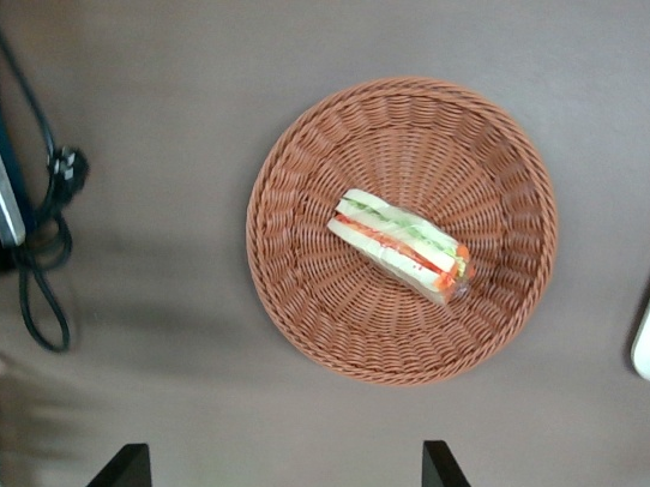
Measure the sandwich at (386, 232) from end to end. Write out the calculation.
Physical size ≈ 15.7 cm
Endpoints: (339, 201), (465, 284)
Size in the image = sqrt((465 - 339)^2 + (284 - 201)^2) = 151 px
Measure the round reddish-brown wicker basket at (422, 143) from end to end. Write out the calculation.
Physical size ≈ 28.8 cm
Endpoints: (247, 230), (555, 230)
Size in the image = 555 - 247 = 308 px
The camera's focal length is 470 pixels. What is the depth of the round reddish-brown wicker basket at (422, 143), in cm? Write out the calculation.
Distance = focal length * physical size / size in the image = 470 * 28.8 / 308 = 43.9 cm
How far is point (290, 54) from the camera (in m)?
0.45
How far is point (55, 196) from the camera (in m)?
0.47
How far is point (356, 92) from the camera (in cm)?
40.5
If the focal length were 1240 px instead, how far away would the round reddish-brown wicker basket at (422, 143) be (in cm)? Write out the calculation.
Distance = focal length * physical size / size in the image = 1240 * 28.8 / 308 = 115.9 cm
